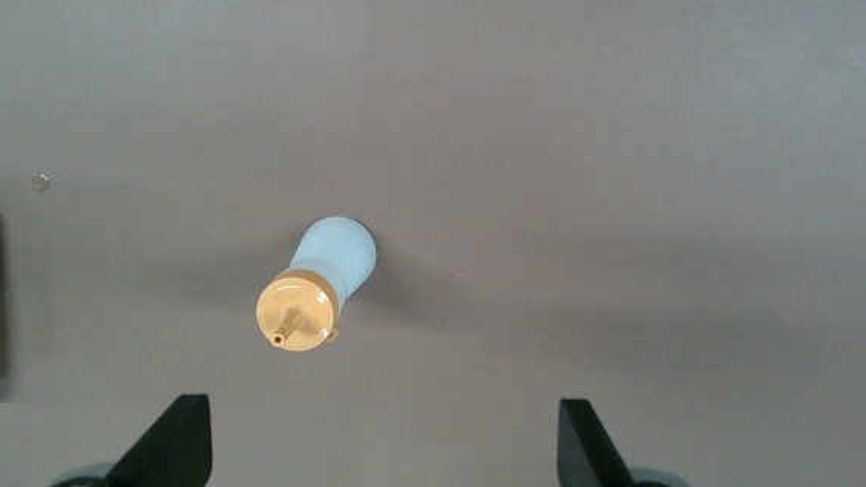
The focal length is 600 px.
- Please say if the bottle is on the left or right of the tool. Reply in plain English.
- To reach the bottle, the hand has to go left.
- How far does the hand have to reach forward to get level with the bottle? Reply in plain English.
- Along the tool axis, the bottle sits beyond the tool tip by 29.1 centimeters.
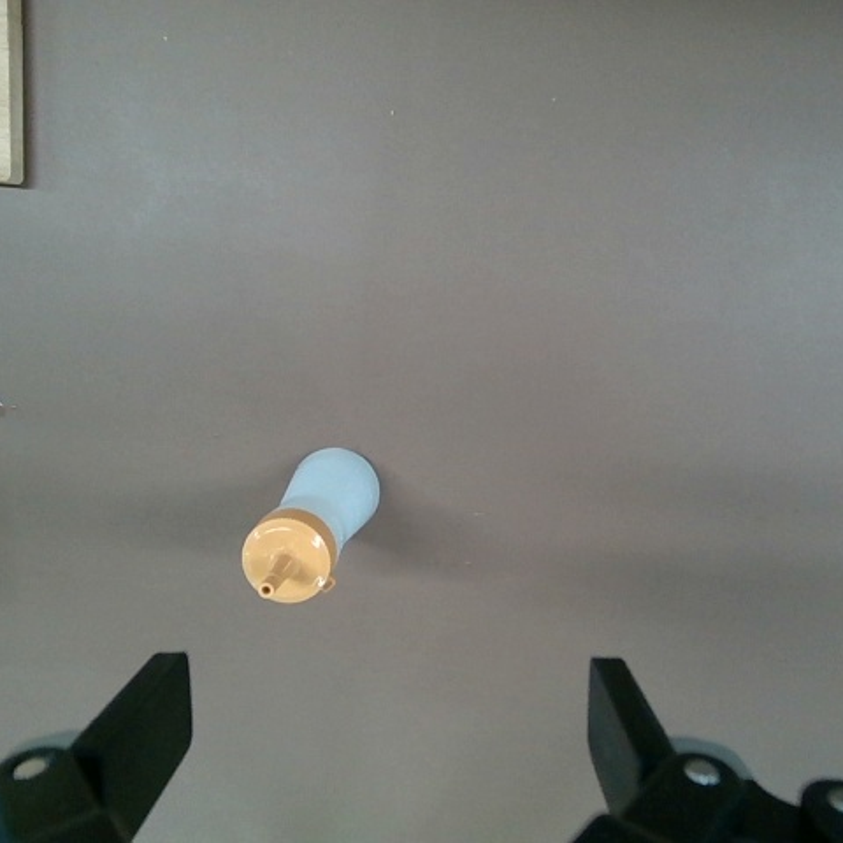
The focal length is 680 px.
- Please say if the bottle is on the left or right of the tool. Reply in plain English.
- To reach the bottle, the hand has to go left.
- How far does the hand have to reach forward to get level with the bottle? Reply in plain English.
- Along the tool axis, the bottle sits beyond the tool tip by 22.5 centimeters.
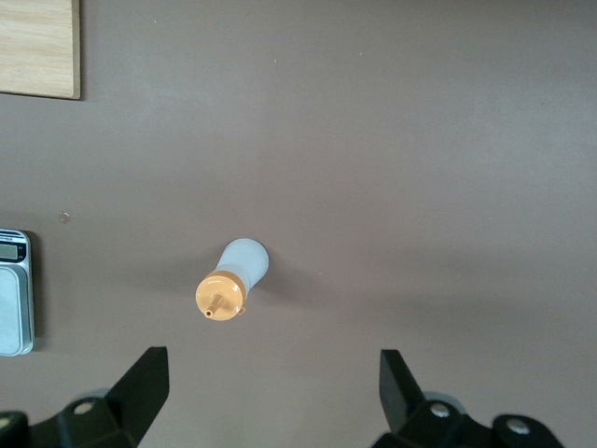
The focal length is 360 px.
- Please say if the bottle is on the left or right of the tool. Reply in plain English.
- To reach the bottle, the hand has to go left.
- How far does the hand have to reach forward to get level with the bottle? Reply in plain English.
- Along the tool axis, the bottle sits beyond the tool tip by 29.1 centimeters.
